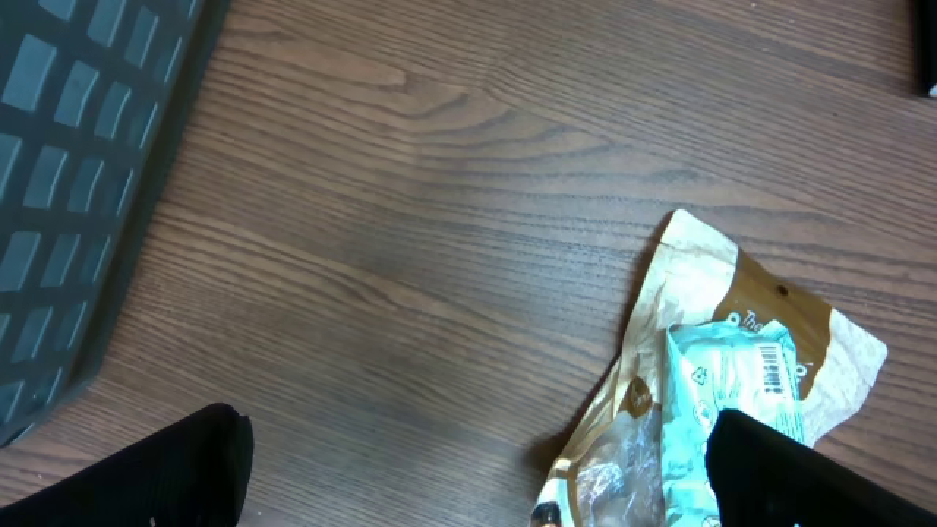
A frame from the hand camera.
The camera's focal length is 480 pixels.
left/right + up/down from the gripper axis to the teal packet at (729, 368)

right 5.1 inches, down 3.1 inches

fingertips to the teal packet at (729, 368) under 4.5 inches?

no

